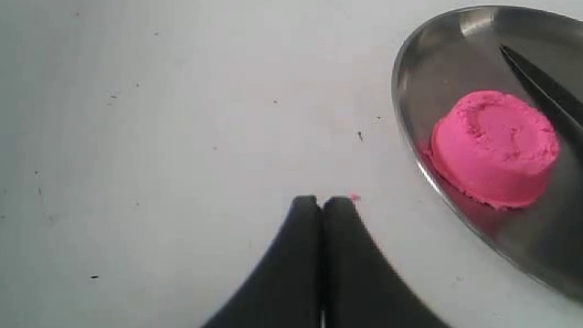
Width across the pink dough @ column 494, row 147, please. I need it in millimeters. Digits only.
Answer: 70
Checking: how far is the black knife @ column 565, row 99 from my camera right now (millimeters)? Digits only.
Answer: 394
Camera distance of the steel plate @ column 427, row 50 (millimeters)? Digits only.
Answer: 397
